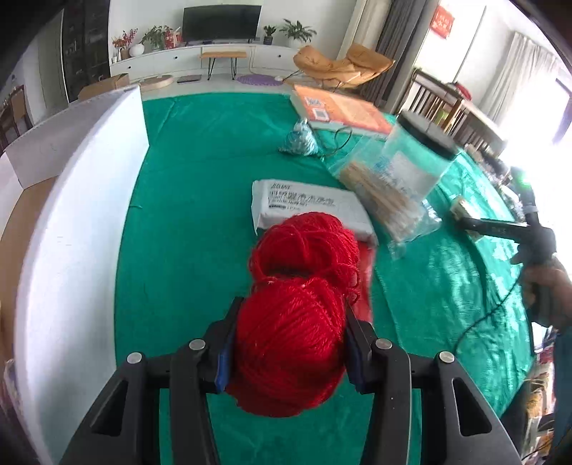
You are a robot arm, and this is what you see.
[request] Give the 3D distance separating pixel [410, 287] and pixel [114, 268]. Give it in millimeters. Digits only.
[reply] 298
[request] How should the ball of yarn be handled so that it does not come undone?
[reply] It should be held gently around its full bulk, taking care not to snag or pull any loose strands.
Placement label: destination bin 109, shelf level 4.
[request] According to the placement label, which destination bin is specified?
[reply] The label specifies destination bin 109.
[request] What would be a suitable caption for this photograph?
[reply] A robotic gripper grasps red yarn above a cluttered green work surface in a bright living space.
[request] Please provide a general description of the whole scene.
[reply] A gripper holds a bundle of red yarn above a surface with a green covering, on which several packaged items and a large white container rest. At the right, a person's hand holds a dark handheld device with a cable. In the background are a white cabinet with a television and plants, a tan lounge chair, and bright curtained windows.
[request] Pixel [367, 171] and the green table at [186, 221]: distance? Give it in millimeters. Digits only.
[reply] 206
